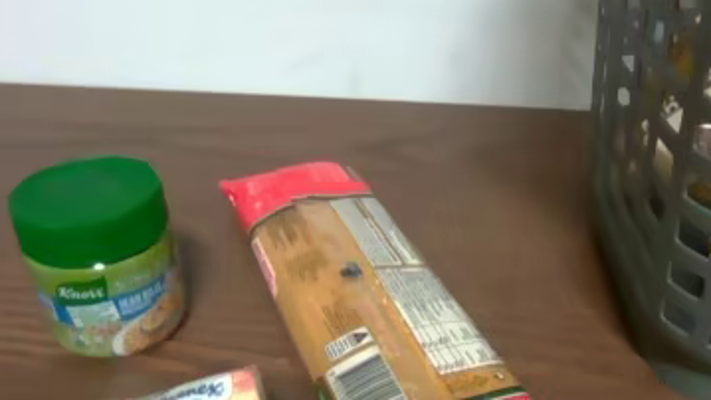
If the image were cropped to keep only x >= width / 2, would the jar be cut out? yes
If a grasp were aimed at the exact centre of this view, on which side of the jar would the gripper close, left or right? right
